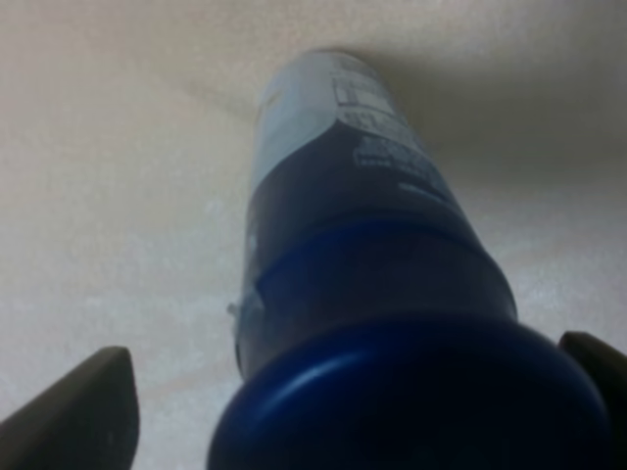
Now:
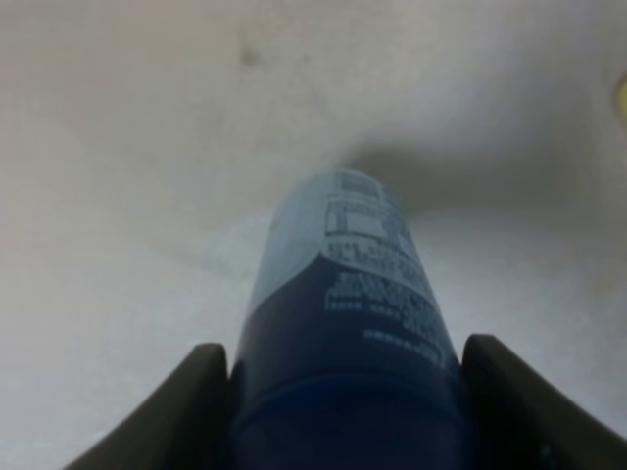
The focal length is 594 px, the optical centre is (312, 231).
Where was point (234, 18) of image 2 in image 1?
out of view
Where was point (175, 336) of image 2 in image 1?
[188, 199]
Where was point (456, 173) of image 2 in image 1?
[578, 20]
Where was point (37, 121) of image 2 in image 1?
out of view
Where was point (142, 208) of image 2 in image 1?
[152, 24]
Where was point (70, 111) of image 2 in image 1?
out of view
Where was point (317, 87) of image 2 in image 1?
out of view
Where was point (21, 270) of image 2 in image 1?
out of view
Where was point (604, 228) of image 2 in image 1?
out of view
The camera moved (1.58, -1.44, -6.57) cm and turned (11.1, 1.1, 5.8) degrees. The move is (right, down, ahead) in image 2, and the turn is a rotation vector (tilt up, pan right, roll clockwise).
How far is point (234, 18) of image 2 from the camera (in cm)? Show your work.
Same point in image 1: out of view, so can't triangulate
Depth ≈ 27.9 cm
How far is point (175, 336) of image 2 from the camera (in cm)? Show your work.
Same point in image 1: (188, 199)
Lens distortion: small
Corrected for the turn = (188, 199) rotated by (-11.1, -1.1, -5.8) degrees = (178, 328)
Parallax in y = 328 - 336 = -8 px, too small to triangulate
Depth ≈ 31.2 cm
